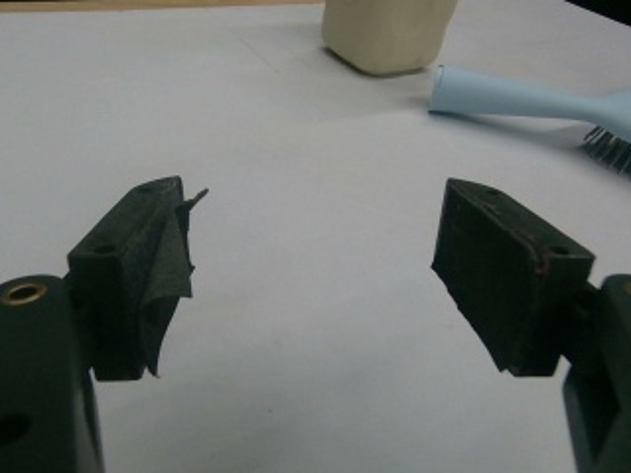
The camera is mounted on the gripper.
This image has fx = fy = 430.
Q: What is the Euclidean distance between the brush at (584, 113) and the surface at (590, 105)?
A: Estimated: 0.5cm.
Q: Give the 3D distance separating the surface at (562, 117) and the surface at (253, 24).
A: Around 27.5cm.
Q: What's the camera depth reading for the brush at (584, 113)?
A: The depth is 28.1cm.
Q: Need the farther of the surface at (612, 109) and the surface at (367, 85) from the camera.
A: The surface at (367, 85) is further away.
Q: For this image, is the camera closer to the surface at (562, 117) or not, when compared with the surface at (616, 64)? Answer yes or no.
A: yes
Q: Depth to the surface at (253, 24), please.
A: That's 39.9cm.
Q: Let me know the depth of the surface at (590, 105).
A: 27.9cm or so.
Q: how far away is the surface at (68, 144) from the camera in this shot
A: Somewhere near 21.9cm.
